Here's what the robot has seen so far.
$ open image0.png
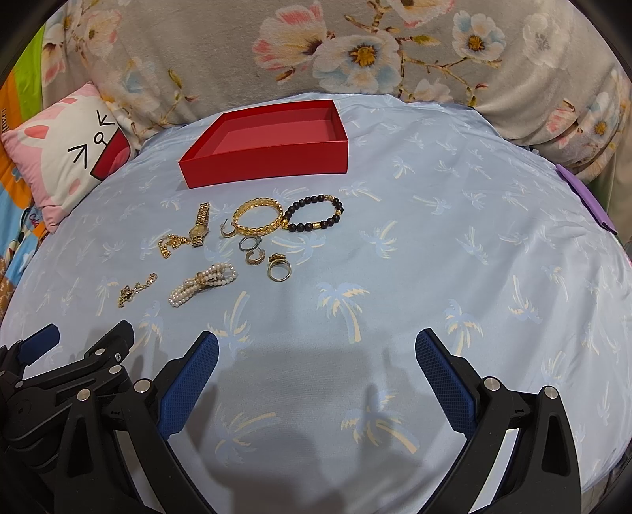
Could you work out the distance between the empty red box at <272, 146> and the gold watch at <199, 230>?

0.139 meters

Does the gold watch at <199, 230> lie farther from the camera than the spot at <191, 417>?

Yes

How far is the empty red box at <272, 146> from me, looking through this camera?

0.282 meters

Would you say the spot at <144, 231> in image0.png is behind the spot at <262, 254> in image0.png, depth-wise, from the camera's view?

Yes

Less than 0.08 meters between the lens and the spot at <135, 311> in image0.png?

No

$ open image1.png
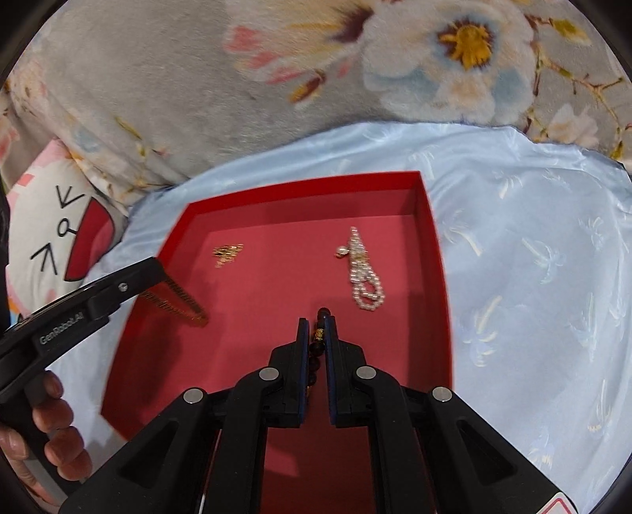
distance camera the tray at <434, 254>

0.137 meters

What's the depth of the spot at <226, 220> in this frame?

0.256 meters

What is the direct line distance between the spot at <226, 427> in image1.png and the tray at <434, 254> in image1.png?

0.138 meters

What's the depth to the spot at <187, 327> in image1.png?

0.203 meters

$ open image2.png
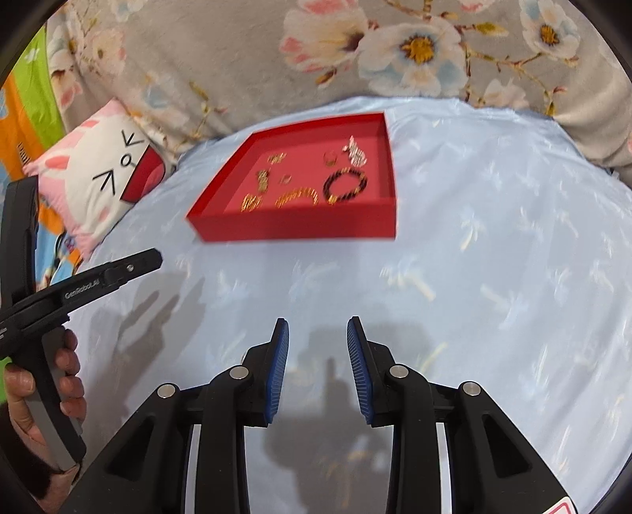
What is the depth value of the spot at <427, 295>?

0.190 meters

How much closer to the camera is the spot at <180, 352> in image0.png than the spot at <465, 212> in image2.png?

0.066 meters

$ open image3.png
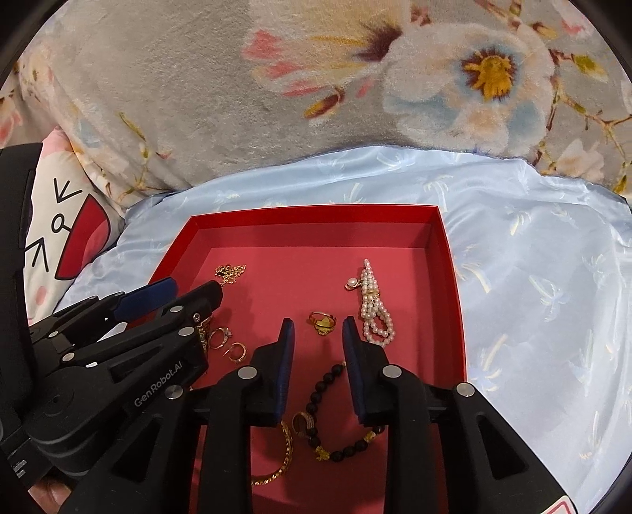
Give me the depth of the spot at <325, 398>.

0.146 meters

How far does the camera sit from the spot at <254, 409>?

0.064 meters

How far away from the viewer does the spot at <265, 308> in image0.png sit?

0.188 meters

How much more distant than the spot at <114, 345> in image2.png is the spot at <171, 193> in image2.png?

0.214 meters

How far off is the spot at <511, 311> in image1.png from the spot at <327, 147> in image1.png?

0.261 meters

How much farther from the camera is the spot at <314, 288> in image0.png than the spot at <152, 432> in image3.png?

0.153 meters

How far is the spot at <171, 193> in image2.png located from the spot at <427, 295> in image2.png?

0.502 meters

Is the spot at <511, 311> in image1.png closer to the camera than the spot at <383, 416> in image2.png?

No

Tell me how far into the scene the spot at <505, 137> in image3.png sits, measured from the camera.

0.206 meters

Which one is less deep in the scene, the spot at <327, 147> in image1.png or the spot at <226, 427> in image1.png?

The spot at <226, 427> in image1.png

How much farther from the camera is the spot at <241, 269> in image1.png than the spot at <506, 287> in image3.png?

0.066 meters

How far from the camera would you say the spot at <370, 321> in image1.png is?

0.167 meters

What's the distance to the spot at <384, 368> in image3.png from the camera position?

0.078 meters

